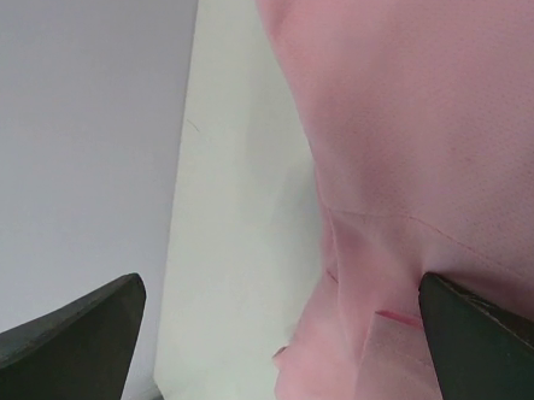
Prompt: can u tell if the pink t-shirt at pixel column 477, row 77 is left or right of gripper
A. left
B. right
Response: B.

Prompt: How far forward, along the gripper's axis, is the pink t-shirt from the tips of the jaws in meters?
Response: 0.019m

